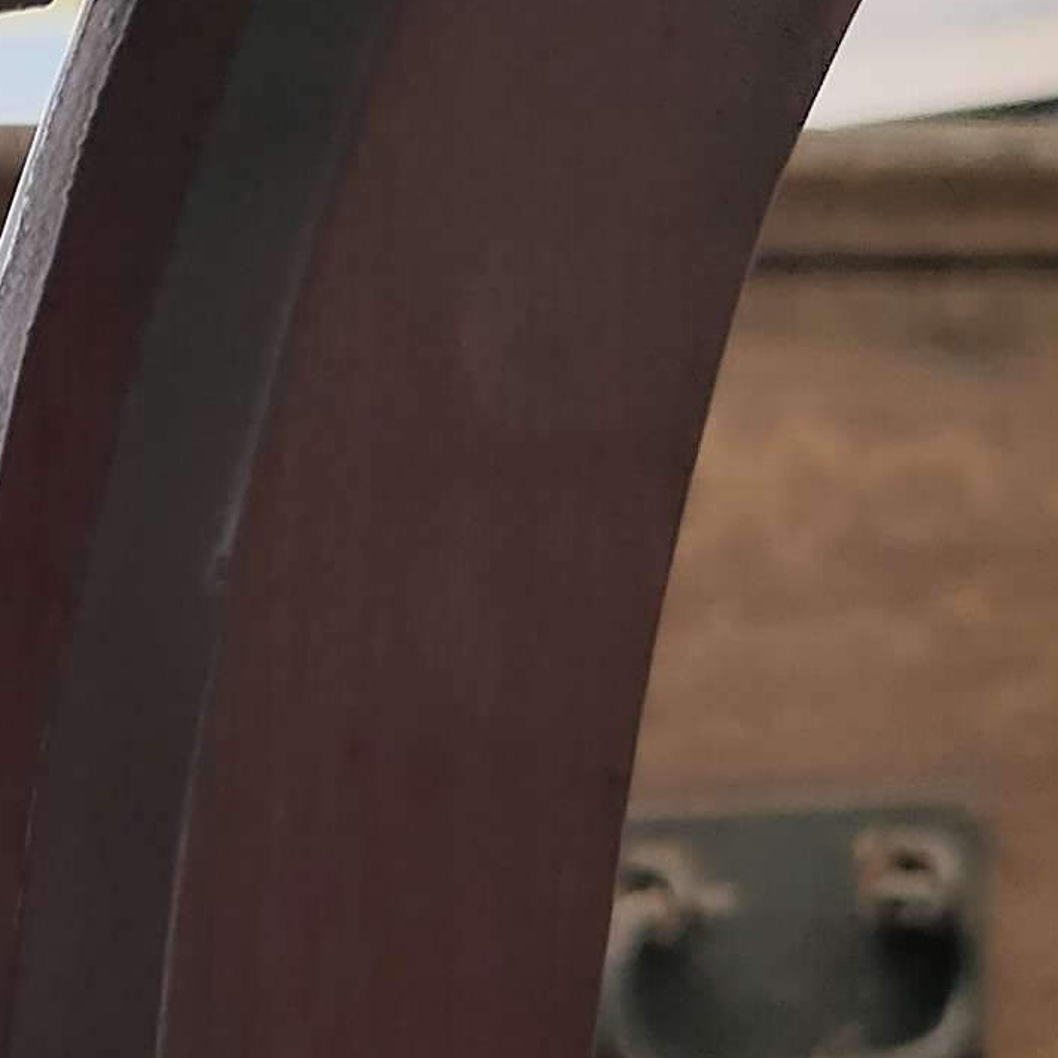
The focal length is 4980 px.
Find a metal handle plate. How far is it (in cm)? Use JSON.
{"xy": [790, 963], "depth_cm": 90.3}
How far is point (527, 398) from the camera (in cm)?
60.4
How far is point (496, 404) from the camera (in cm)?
60.2
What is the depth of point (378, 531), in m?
0.599
